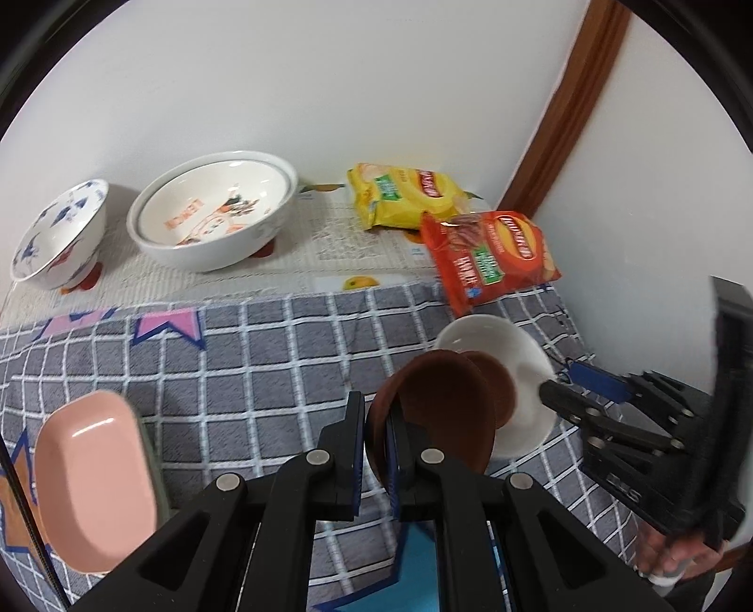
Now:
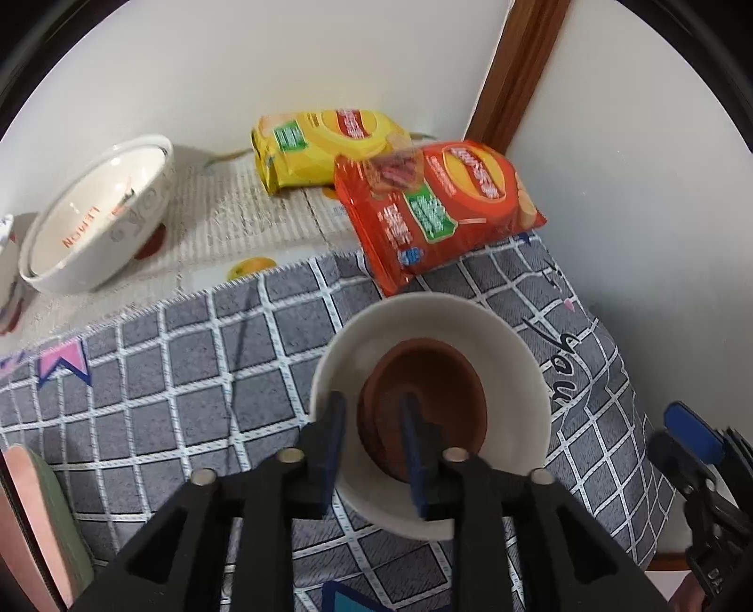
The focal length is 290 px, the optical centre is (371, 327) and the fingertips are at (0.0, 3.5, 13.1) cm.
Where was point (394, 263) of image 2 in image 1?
[462, 296]
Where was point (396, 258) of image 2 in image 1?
[464, 292]
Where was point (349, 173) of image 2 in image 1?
[434, 227]
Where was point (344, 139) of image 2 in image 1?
[424, 196]
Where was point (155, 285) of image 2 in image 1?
[277, 281]
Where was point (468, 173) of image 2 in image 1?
[512, 238]
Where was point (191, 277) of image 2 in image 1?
[313, 280]
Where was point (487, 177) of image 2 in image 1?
[524, 242]
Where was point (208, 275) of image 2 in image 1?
[327, 282]
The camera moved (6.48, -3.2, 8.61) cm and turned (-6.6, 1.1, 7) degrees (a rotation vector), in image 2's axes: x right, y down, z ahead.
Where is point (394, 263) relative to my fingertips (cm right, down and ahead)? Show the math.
Same point in image 1: (462, 296)
Lens distortion: too large to triangulate
Depth ≈ 18.8 cm
Right of the camera = (x − centre x) × depth ÷ focal length = (394 − 371) × 18.8 ÷ 290 = 1.5 cm
Down from the camera = (y − centre y) × depth ÷ focal length = (263 − 327) × 18.8 ÷ 290 = -4.1 cm
From the fingertips = (right, down, depth) − fingertips = (1.5, -4.1, 18.8) − (0.0, 3.5, 13.1) = (1.5, -7.6, 5.7) cm
Between the fingers? no
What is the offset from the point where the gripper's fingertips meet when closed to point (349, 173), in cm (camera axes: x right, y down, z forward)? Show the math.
Same point in image 1: (434, 227)
Lens distortion: too large to triangulate
Depth ≈ 20.3 cm
Right of the camera ≈ -1.8 cm
Down from the camera ≈ -12.0 cm
From the fingertips = (right, down, depth) − fingertips = (-1.8, -12.0, 20.3) − (0.0, 3.5, 13.1) = (-1.8, -15.5, 7.2) cm
Between the fingers? no
